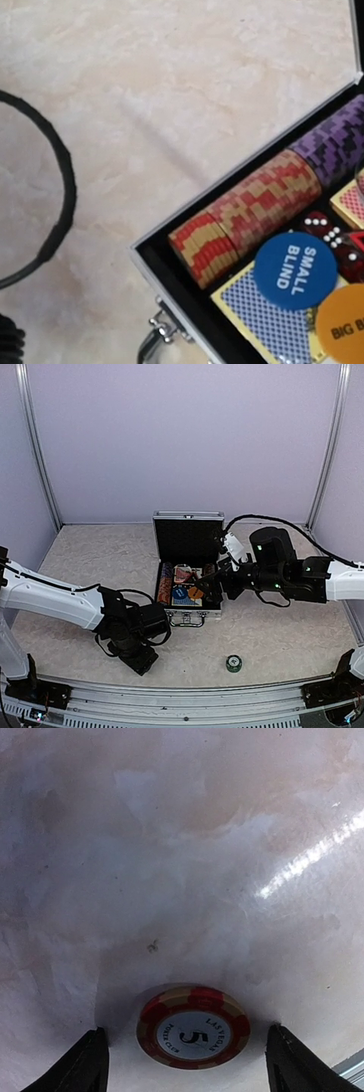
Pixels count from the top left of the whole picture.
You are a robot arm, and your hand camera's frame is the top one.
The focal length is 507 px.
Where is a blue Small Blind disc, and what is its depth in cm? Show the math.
Pixel: (295, 269)
Edges: (258, 252), (333, 290)
Apparent size = √((333 − 258)² + (290 − 252)²) = 84 px
Real size ≈ 4.9 cm
Depth = focal length × real size / apparent size = 507 × 4.9 / 84 = 29.6 cm
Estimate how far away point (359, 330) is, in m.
0.263
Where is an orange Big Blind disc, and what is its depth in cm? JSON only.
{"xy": [361, 325], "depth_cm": 26.4}
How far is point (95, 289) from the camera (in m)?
0.326
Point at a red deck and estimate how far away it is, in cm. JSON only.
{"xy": [352, 204], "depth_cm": 31.2}
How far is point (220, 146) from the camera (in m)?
0.385
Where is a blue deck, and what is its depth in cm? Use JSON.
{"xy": [268, 314], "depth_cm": 27.8}
